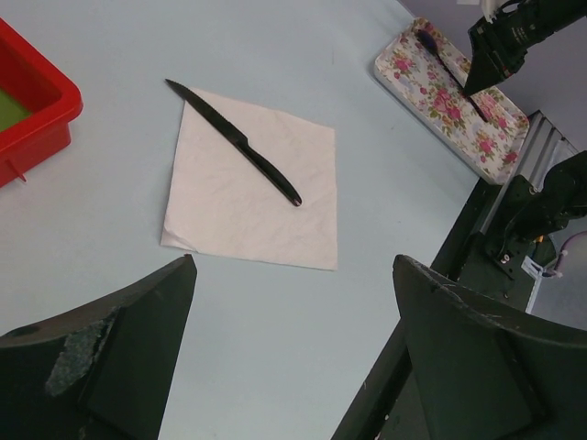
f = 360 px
* **sensor-to-spot at pixel (291, 163) distance (mm):** 452
* **viewer distance to the spot at pixel (240, 71) (mm):** 473
* **depth of the spot at pixel (144, 399) (mm):** 101
* **the spot at pixel (518, 387) observed depth (mm):** 66
